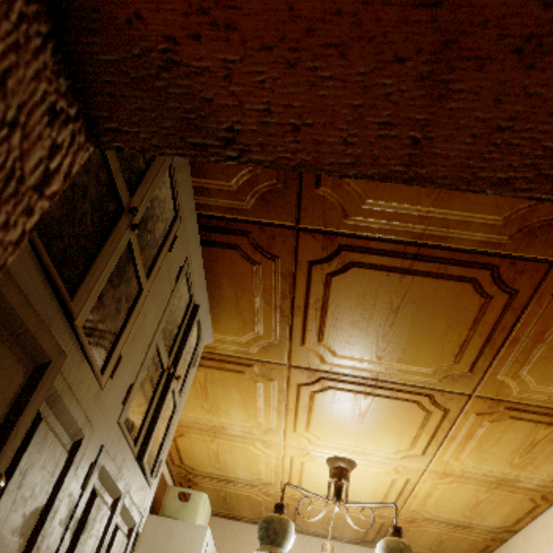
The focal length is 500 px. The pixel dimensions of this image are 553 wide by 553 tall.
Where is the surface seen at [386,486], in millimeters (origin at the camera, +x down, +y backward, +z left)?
(1335, -3106, -697)

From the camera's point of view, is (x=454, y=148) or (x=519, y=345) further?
(x=519, y=345)

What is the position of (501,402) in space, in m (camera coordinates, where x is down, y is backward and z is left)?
(0.57, -2.23, -1.01)

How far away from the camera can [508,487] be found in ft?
9.25

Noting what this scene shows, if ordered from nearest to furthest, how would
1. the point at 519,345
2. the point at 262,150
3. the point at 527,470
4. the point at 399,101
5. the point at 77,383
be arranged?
the point at 399,101 → the point at 262,150 → the point at 77,383 → the point at 519,345 → the point at 527,470

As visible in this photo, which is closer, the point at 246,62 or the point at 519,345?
the point at 246,62

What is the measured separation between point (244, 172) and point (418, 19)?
1165 millimetres

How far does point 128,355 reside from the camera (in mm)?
1275

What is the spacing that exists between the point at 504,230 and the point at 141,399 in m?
1.21

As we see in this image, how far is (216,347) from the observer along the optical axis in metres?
2.33

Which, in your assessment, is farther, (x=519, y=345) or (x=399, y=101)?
(x=519, y=345)

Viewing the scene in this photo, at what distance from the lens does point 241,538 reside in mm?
4081

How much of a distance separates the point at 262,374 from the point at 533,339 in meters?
1.19

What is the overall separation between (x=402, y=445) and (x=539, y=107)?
97.5 inches

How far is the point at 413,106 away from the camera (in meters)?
0.52

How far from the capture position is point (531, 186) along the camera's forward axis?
559 millimetres

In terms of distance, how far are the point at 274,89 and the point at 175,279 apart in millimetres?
1105

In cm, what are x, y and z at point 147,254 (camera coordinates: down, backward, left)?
(-5, -134, 34)

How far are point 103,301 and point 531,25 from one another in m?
0.93

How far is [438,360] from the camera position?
210 centimetres

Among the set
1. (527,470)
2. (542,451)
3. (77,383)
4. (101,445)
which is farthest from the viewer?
(527,470)

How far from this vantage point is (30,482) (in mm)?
872

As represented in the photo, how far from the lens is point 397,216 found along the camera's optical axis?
63.7 inches
